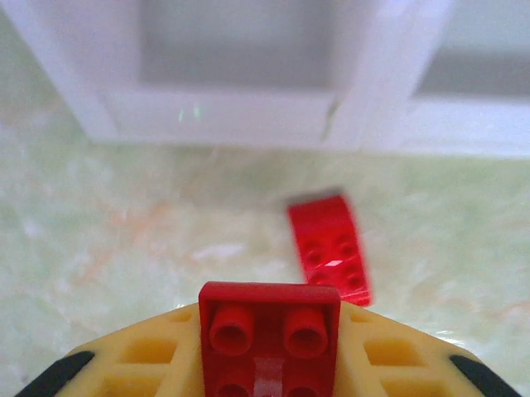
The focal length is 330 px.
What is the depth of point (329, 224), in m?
0.161
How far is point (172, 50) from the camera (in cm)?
16.7
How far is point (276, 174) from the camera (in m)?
0.175
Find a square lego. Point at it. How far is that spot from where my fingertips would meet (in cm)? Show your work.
Where the fingertips would meet: at (268, 299), depth ≈ 9.5 cm
Square lego: at (268, 327), depth ≈ 7.0 cm
Ahead = object depth − fingertip depth = 7.0 − 9.5 = -2.5 cm
Right of the fingertips ≈ 0.0 cm
Down from the fingertips ≈ -0.2 cm
Total distance = √(ahead² + right² + down²) = √((-2.5)² + 0.0² + (-0.2)²) = 2.5 cm
